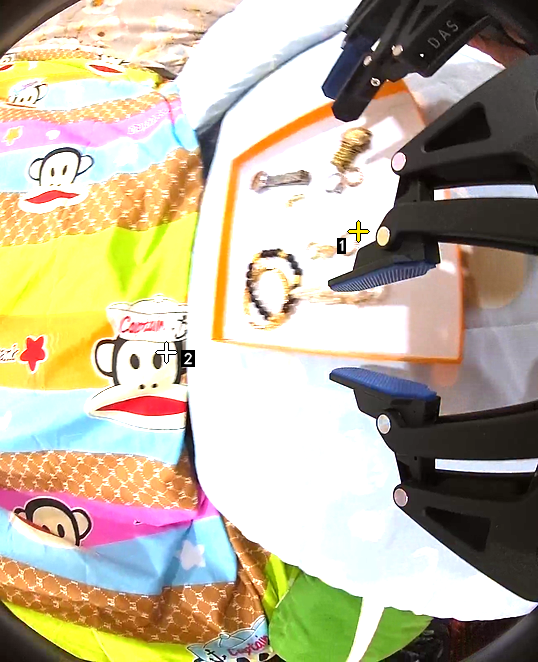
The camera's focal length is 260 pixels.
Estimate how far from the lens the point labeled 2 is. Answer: 35.4 centimeters.
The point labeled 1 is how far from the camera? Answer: 16.6 centimeters.
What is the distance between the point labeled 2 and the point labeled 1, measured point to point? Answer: 30.4 centimeters.
